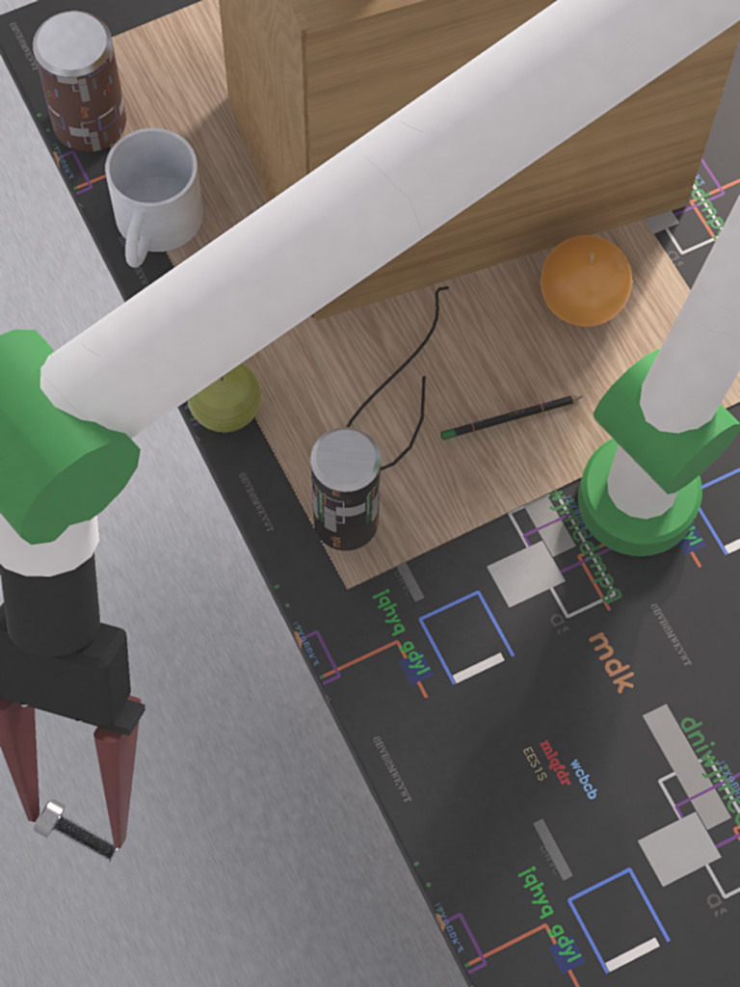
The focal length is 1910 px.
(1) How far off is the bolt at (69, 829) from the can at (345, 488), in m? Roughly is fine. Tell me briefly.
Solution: Close to 0.4 m.
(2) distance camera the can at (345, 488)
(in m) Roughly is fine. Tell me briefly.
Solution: That's 1.4 m.
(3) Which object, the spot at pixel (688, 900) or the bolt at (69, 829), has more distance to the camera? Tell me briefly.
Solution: The spot at pixel (688, 900) is further.
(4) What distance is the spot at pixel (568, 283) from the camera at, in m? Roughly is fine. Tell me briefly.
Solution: It's about 1.6 m away.
